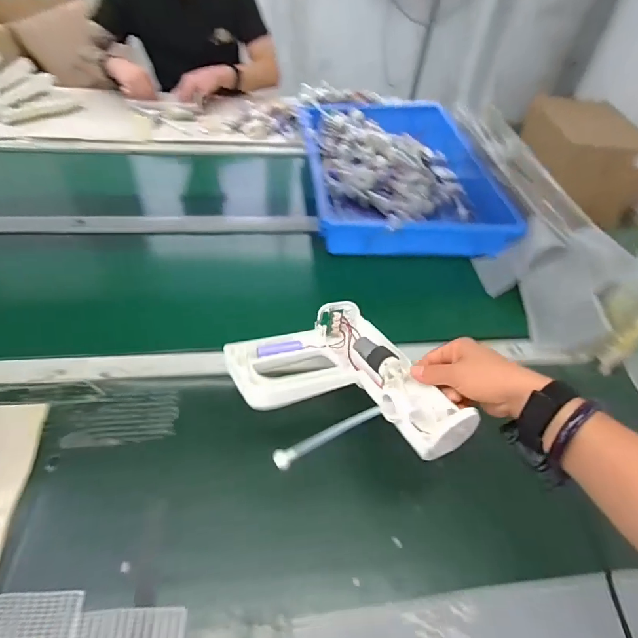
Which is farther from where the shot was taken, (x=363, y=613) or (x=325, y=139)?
(x=325, y=139)

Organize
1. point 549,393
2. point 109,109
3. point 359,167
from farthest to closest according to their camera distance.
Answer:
1. point 109,109
2. point 359,167
3. point 549,393

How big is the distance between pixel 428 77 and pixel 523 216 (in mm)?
2062

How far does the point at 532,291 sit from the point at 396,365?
0.380m

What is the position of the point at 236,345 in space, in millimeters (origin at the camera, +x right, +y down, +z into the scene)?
(-92, 29, 458)

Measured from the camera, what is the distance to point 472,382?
1.301ft

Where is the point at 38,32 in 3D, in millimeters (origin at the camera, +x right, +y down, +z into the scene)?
(-807, -824, 1191)

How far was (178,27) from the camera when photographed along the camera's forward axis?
1.353m

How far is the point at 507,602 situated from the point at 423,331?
0.426 m

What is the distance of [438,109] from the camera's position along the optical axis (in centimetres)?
104.4

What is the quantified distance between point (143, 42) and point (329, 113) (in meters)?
0.762

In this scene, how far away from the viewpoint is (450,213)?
0.884 m

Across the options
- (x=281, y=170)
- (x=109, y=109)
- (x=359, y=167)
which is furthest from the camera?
(x=281, y=170)

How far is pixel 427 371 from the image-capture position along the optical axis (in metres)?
0.432

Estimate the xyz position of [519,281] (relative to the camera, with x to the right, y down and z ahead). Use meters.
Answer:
(0.343, -0.064, 0.711)

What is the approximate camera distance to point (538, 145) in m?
2.201

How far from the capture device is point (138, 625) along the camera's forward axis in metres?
0.388

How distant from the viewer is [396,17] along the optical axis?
2.334m

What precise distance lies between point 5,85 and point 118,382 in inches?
41.88

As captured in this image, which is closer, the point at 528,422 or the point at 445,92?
the point at 528,422

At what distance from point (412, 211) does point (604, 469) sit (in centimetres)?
61.0

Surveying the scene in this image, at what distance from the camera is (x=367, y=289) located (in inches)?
30.72

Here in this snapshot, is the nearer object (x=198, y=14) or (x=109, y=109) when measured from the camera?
(x=109, y=109)
